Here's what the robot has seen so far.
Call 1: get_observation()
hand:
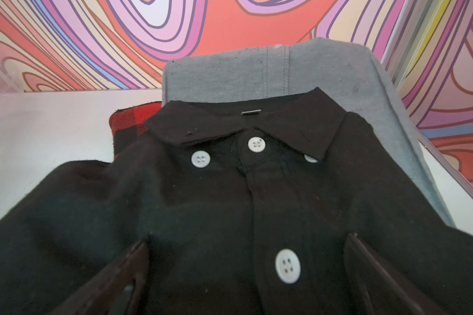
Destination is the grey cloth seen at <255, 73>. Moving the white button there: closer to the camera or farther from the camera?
farther
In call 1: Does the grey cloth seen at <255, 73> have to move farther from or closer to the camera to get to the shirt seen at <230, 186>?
closer
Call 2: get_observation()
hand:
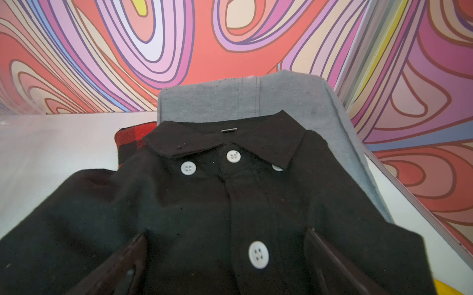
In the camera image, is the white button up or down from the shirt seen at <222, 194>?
down
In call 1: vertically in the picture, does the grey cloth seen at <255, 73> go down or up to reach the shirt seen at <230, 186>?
down
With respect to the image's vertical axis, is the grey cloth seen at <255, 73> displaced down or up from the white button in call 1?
up
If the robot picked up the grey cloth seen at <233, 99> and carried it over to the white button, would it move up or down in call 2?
down
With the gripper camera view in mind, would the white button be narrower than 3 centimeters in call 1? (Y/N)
Y.
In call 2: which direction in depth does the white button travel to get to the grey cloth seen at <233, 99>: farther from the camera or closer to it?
farther
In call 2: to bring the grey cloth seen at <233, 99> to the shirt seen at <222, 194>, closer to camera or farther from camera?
closer
